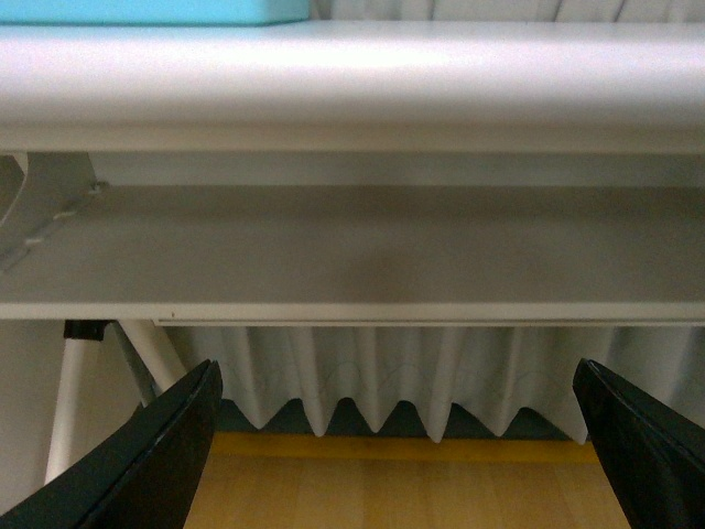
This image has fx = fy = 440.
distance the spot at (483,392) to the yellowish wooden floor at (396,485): 9.2 inches
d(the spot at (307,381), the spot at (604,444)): 29.6 inches
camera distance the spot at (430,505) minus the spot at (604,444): 26.2 inches
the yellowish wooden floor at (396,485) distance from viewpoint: 30.7 inches
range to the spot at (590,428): 3.7 inches
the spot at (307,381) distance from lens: 31.9 inches
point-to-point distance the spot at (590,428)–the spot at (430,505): 30.1 inches
